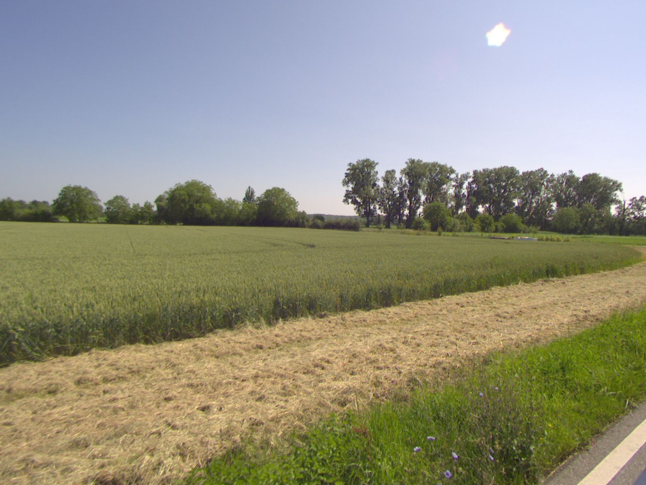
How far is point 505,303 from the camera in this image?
1112 cm

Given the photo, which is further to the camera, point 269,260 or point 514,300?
point 269,260

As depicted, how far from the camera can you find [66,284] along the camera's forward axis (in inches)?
388

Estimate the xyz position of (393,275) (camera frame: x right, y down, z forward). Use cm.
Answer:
(212, 93, 1317)

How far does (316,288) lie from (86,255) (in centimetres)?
1294

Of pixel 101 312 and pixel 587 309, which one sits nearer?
pixel 101 312

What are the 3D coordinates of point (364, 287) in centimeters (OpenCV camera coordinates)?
(103, 107, 1086)

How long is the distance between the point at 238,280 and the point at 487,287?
27.5ft

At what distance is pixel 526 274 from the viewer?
55.0 ft

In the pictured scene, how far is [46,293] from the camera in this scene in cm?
815

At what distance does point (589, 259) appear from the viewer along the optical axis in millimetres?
21835

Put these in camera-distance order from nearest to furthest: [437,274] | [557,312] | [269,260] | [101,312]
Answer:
1. [101,312]
2. [557,312]
3. [437,274]
4. [269,260]

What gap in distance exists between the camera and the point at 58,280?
1046 centimetres

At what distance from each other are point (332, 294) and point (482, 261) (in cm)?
898

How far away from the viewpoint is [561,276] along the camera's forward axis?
59.7ft

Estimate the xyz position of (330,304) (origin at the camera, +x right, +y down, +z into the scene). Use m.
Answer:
(0.17, 1.35, 10.02)

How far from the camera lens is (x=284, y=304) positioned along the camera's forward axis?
9225 millimetres

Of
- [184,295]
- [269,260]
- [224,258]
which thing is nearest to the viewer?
[184,295]

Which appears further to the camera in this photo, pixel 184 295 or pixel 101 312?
pixel 184 295

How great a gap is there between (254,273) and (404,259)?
731cm

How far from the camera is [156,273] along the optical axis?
12.2 meters

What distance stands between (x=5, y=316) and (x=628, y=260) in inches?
1185

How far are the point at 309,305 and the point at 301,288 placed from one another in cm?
40
